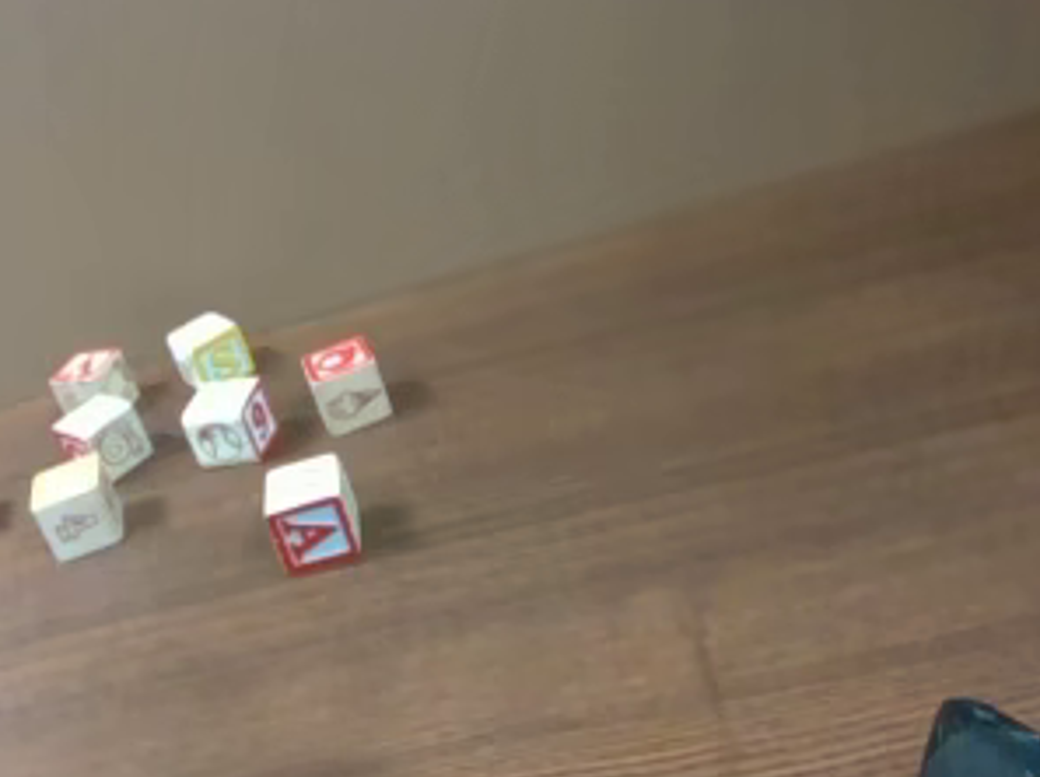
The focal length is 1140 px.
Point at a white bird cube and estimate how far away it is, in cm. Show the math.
Position in the image: (75, 495)
Edges: (55, 466), (97, 551)
Span in the image = √((97 - 55)² + (551 - 466)²) = 95 px
True span ≈ 4.1 cm
Depth = focal length × true span / span in the image = 1140 × 4.1 / 95 = 49.2 cm
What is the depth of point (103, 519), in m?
0.484
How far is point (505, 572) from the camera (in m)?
0.395
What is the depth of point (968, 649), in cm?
31.0
